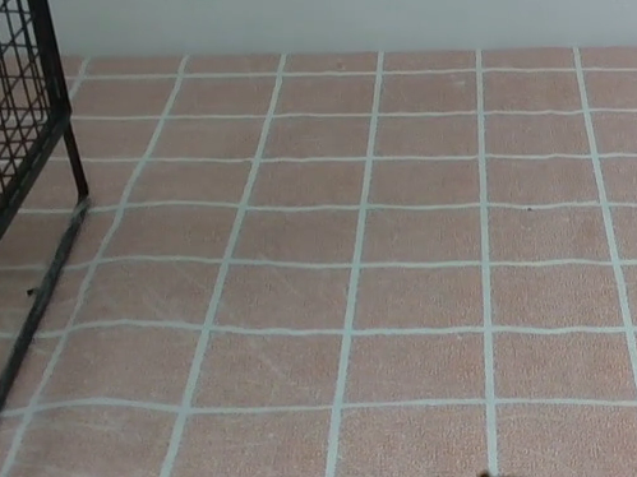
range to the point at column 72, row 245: 18.6 in
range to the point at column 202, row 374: 15.7 in
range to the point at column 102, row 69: 24.0 in
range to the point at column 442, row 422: 14.6 in
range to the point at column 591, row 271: 17.1 in
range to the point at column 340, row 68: 23.6 in
